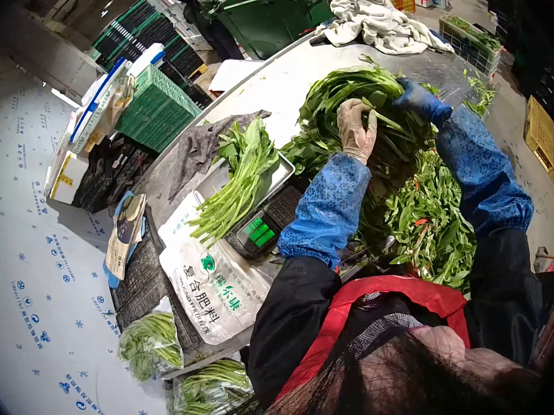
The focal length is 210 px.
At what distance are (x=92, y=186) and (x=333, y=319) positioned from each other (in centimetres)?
169.0

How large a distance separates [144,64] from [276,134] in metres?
1.42

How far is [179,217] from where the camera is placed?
929 mm

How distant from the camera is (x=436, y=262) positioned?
58.3 cm

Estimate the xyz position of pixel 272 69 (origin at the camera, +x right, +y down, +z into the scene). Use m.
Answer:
(-0.009, -0.793, 1.036)

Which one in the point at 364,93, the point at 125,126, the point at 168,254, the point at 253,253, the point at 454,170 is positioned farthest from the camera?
the point at 125,126

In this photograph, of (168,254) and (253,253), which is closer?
(253,253)

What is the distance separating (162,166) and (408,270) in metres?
1.39

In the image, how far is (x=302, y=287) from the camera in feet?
1.02

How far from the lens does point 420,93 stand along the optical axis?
27.9 cm

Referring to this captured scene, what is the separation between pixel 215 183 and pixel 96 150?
1.27 metres

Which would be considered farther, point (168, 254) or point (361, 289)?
point (168, 254)

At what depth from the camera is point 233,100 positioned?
1.05m

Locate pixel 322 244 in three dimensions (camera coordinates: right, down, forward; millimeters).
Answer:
(81, 65, 368)

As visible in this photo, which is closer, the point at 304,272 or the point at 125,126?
the point at 304,272

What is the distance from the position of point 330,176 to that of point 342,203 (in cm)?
5.8

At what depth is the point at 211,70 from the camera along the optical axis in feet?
8.69

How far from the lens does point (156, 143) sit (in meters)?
1.30

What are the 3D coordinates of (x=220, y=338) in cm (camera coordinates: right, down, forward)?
(-20.3, 49.0, 66.8)

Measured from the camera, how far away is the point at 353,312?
0.26 metres

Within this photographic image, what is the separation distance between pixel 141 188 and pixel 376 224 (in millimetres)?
1295

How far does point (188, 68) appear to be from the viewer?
244.8 centimetres

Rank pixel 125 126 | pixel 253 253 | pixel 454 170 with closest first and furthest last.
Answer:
pixel 454 170 < pixel 253 253 < pixel 125 126
